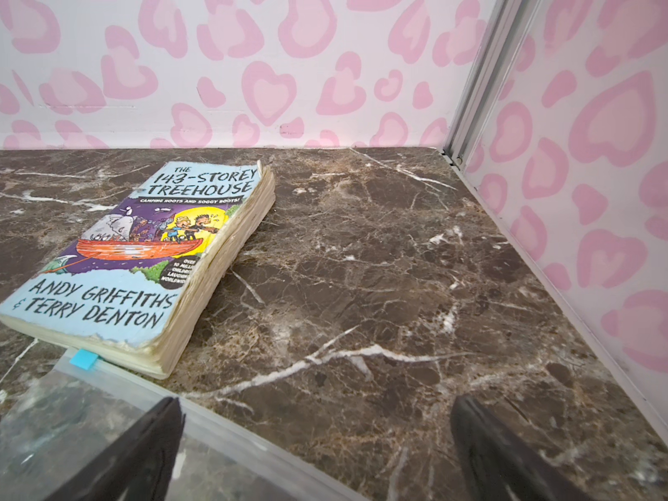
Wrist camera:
Quick sanity check: the surface at [24, 299] more than 84 mm out from the camera?
yes
Looking at this photo, what's the depth of the surface at [242, 80] (mm)?
about 365 mm
The surface at [145, 448] is how far from the camera (mm)?
about 72 mm
How far is the surface at [568, 232] from where the picture was taken (mm)?
about 323 mm
farther from camera: the surface at [257, 145] than the surface at [293, 354]?
yes
